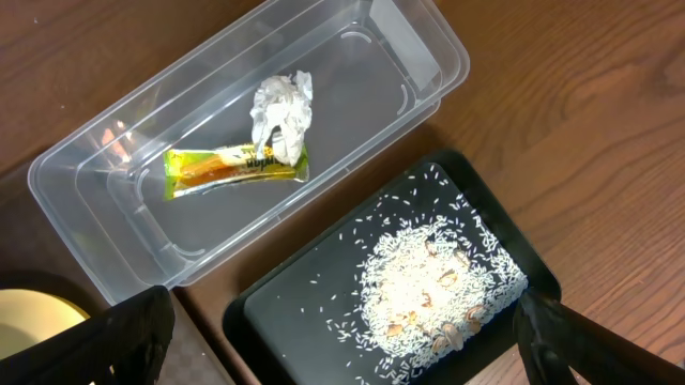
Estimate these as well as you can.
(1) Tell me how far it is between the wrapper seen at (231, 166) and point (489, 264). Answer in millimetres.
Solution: approximately 273 mm
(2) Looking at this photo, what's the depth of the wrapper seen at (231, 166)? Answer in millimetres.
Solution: approximately 324 mm
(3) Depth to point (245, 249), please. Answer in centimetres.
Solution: approximately 35.0 cm
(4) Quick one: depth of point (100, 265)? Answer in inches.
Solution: approximately 9.8 in
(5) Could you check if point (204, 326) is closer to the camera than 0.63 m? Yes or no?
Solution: yes
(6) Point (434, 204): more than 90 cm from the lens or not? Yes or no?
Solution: no
